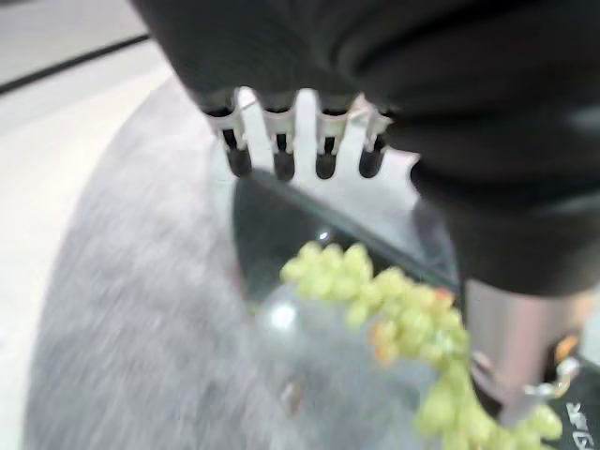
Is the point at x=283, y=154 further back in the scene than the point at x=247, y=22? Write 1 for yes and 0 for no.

1

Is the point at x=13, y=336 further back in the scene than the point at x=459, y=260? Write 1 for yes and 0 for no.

1

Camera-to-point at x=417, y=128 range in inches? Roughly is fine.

2

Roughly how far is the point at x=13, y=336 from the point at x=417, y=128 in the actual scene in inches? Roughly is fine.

31

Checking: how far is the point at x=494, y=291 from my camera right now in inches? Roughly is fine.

2

